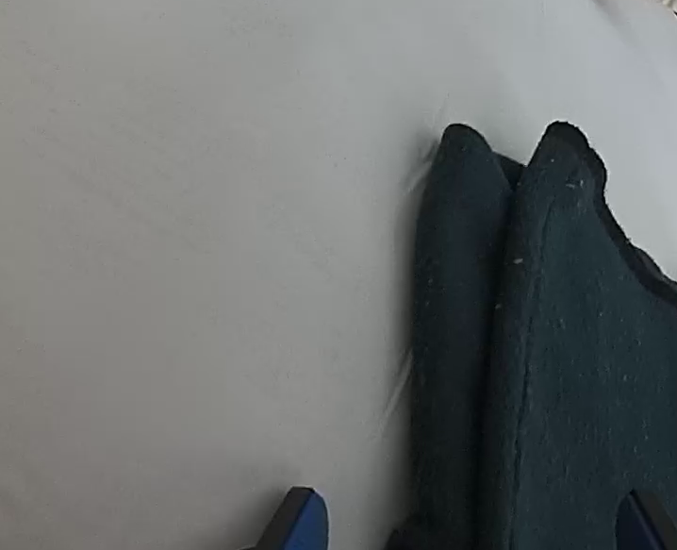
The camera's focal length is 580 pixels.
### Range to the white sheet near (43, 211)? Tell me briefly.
I'd say 11.1 centimetres.

